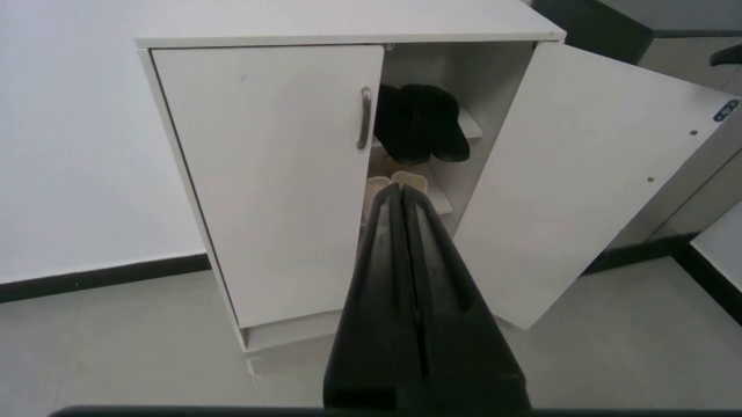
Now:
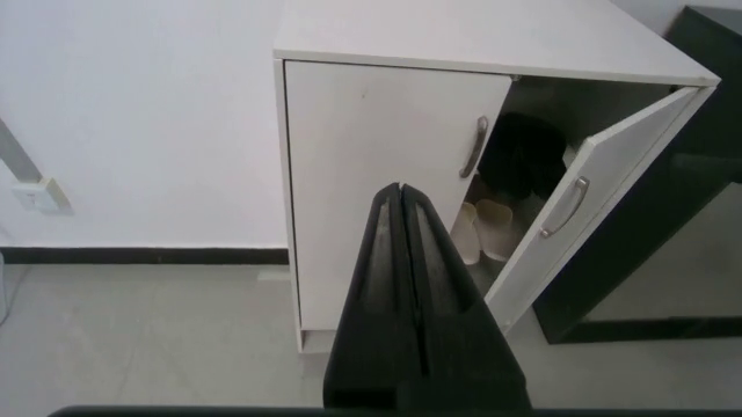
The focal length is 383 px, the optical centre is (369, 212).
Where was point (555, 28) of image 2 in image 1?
out of view
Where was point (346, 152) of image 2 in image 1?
[239, 137]
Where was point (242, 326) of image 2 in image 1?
[181, 336]
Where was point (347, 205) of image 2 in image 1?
[254, 192]
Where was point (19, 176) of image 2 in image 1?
out of view
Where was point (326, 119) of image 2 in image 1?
[210, 107]
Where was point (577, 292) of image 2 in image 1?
hidden
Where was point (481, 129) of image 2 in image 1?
[366, 99]
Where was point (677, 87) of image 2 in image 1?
[537, 43]
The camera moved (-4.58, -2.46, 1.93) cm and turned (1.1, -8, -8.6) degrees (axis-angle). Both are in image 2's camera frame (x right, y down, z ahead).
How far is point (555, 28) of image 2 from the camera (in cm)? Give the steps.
Same point in image 1: out of view, so can't triangulate
Depth ≈ 46.1 cm
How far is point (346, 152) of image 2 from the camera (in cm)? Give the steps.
Same point in image 1: (239, 137)
Lens distortion: small
With the camera's turn undone = (239, 137) rotated by (-1.1, 8, 8.6) degrees = (308, 133)
Disparity in x = 308 - 346 = -38 px
Pixels from centre = 308 - 369 = -61 px
Depth = (focal length × move right - pixels from centre × move ahead) / disparity = (383 × (-4.58) - (-61) × 1.93) / (-38) = (-1754.14 - (-117.73)) / (-38) = -1636.41 / (-38) = 43.1 cm
